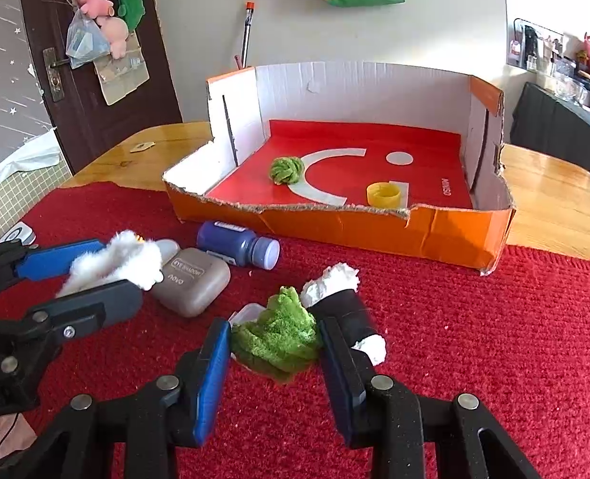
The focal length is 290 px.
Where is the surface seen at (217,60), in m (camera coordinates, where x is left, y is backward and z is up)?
(0.385, -1.296, 0.942)

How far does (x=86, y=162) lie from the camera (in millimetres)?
1085

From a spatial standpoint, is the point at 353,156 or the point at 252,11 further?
the point at 252,11

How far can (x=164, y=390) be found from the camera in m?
0.07

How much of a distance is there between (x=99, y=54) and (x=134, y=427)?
4.726 feet

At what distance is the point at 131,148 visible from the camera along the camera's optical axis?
505mm

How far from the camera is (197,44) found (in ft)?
4.11

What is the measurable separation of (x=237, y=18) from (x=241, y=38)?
11.3 centimetres

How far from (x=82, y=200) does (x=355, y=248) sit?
1.261 ft

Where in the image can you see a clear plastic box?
(248, 314)

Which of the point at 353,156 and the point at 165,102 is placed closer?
the point at 353,156

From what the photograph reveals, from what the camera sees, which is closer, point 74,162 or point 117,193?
point 117,193

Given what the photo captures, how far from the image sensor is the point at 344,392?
0.07m

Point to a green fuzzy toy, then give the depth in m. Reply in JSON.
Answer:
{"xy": [279, 336], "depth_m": 0.107}

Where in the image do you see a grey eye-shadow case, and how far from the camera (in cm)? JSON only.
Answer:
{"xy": [191, 281], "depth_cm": 18.0}

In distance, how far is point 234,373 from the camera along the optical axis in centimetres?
14.7

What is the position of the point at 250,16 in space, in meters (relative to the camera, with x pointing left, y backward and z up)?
(0.181, -1.072, 1.043)

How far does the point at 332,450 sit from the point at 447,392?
0.216ft

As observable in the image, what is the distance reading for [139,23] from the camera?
1072 millimetres

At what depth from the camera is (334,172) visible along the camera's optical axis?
30.5 cm
